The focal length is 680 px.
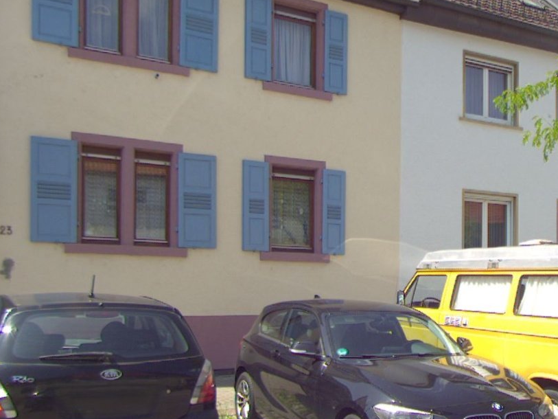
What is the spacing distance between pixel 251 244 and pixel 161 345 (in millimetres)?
7380

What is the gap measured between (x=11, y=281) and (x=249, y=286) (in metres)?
3.68

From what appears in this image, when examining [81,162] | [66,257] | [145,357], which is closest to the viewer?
[145,357]

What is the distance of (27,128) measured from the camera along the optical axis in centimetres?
1123

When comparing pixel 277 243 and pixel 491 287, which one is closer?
pixel 491 287

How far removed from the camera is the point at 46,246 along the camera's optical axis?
36.5 feet

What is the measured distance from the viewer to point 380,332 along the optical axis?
708cm

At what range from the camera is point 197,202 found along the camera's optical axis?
39.3 ft

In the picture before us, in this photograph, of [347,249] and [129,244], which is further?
[347,249]

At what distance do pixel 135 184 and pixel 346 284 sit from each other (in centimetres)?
412

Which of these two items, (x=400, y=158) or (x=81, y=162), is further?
(x=400, y=158)

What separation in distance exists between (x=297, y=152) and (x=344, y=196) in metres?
1.22

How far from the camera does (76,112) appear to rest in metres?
11.5

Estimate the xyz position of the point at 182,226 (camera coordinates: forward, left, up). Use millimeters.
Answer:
(11865, 1575, -299)

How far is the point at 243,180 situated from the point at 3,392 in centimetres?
810

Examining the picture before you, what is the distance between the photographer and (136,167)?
12.3 m

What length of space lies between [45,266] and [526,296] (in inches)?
293

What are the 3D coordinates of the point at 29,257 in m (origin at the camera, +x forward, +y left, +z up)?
(11.02, 3.70, -0.75)

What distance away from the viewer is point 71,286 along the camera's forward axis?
11198 mm

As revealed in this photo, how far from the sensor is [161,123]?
12.0m

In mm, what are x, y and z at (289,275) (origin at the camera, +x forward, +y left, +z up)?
(12537, -207, -1160)

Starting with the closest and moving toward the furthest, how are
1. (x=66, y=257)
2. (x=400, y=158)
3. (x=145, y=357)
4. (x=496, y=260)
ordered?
1. (x=145, y=357)
2. (x=496, y=260)
3. (x=66, y=257)
4. (x=400, y=158)

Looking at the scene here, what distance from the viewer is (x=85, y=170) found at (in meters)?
12.0
